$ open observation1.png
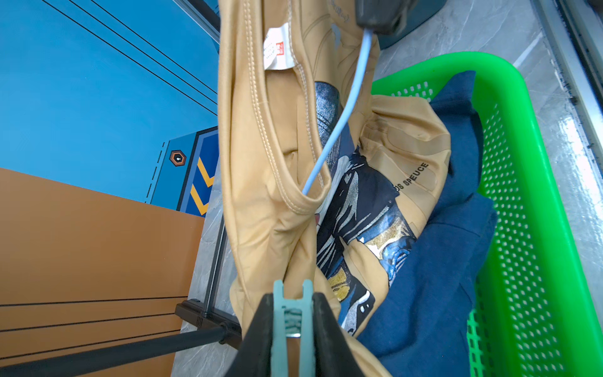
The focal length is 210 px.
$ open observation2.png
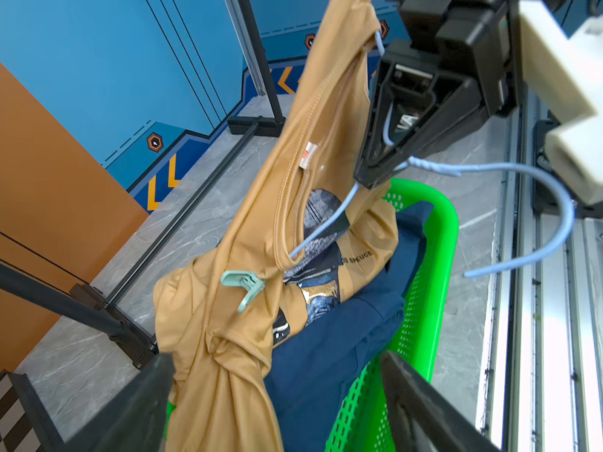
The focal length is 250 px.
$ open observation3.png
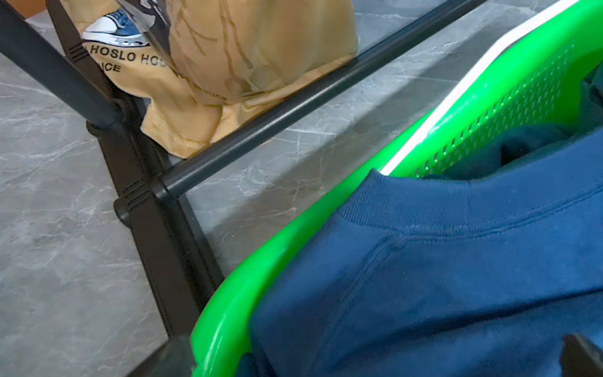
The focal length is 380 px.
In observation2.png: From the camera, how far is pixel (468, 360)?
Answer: About 317 mm.
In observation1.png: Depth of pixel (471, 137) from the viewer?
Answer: Looks like 228 mm.
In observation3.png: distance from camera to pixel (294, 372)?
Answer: The camera is 183 mm from pixel (294, 372).
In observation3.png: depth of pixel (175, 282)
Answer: Roughly 270 mm from the viewpoint.
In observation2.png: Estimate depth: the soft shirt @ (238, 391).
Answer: It's about 219 mm away.
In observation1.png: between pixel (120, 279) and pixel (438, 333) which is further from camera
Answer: I think pixel (120, 279).
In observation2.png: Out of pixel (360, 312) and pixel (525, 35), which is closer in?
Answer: Pixel (525, 35) is the nearer one.
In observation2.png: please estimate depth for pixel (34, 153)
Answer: That's 423 mm.
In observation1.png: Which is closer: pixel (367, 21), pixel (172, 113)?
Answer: That's pixel (367, 21).
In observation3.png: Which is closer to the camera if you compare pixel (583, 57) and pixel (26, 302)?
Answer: Pixel (583, 57) is the nearer one.
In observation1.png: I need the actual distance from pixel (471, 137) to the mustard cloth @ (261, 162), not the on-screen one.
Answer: Roughly 233 mm in a straight line.
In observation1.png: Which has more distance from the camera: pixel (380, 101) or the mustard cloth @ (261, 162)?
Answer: The farther one is pixel (380, 101).
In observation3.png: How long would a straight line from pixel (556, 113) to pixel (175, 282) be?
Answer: They're about 296 mm apart.
